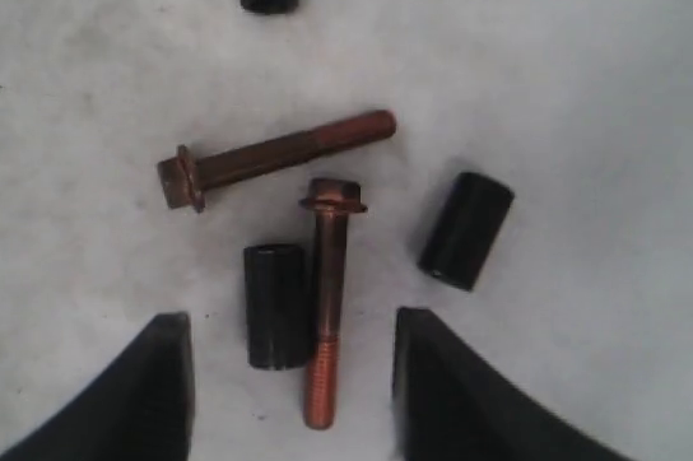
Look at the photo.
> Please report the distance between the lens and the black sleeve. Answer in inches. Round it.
7 inches.
